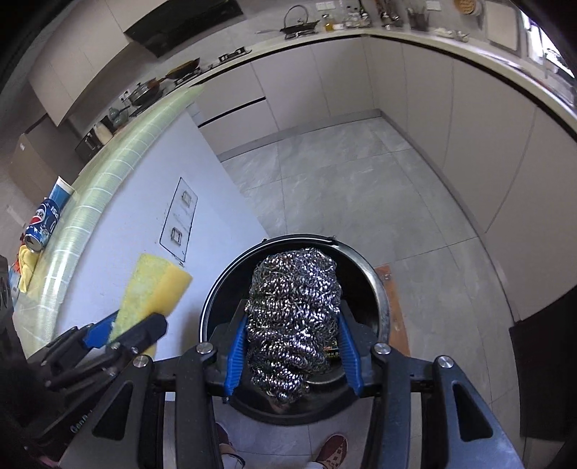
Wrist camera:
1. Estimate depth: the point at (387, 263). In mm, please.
Approximately 929mm
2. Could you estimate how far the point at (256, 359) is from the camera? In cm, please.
Approximately 9.0cm
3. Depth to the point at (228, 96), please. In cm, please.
Approximately 131.3cm
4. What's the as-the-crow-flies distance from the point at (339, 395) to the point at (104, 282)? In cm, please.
Approximately 32.2cm
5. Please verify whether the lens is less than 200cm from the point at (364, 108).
Yes
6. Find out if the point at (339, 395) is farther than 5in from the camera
Yes
